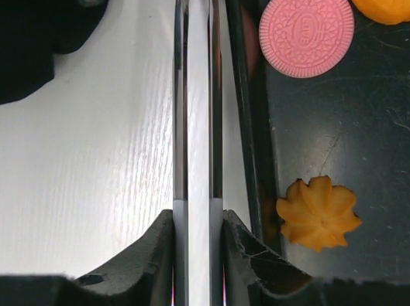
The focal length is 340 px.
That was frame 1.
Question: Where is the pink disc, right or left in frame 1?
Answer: right

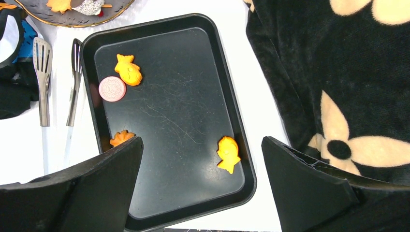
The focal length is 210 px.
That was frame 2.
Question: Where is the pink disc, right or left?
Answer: left

